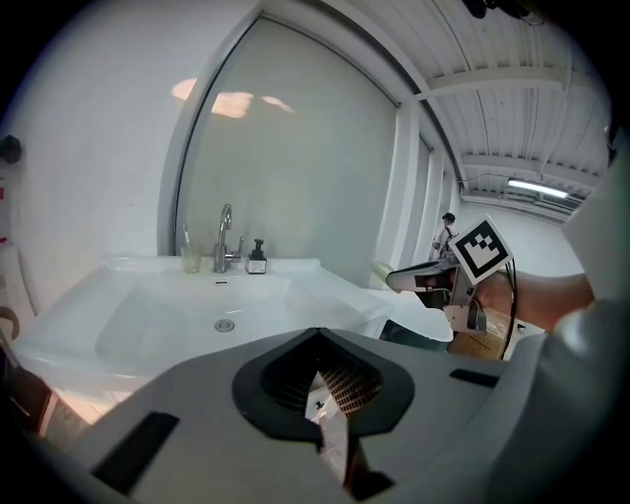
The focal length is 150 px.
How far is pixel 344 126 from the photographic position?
0.876 metres

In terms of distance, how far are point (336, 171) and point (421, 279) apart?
94.7cm

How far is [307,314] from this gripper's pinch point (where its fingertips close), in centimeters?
44.4

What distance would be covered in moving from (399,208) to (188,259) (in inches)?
59.73

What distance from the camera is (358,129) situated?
949mm

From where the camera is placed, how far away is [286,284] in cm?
63.8

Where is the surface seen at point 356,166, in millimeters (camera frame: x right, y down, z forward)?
(314, -647, 1020)

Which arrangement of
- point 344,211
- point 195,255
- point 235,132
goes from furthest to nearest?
1. point 344,211
2. point 235,132
3. point 195,255

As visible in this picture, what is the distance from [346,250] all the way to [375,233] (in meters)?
0.384

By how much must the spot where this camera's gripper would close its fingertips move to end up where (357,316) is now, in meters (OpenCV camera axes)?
(0.114, 0.134, 0.291)

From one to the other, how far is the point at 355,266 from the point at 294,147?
1.008 meters

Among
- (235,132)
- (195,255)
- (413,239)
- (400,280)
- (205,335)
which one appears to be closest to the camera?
(400,280)

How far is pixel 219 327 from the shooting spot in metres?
0.418

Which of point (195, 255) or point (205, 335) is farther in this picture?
point (195, 255)

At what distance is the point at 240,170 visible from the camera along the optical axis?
63.7cm

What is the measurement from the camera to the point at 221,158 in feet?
1.884

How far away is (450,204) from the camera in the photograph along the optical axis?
214.3 centimetres

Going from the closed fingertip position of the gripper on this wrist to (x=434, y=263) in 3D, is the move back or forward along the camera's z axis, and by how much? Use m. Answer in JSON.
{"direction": "forward", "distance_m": 0.090}

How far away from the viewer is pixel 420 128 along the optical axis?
1.353 m

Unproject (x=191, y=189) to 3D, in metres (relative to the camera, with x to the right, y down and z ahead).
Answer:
(-0.571, -0.287, 0.537)

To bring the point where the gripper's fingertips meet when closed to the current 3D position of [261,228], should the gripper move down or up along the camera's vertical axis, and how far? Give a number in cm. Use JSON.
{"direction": "up", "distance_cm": 17.6}

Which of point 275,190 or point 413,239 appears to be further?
point 413,239

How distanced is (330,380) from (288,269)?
665mm

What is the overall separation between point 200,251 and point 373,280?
141.0 centimetres

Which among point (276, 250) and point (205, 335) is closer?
point (205, 335)

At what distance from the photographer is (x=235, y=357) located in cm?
6.3

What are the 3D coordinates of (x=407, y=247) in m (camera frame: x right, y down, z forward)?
(1.162, -0.052, 1.715)
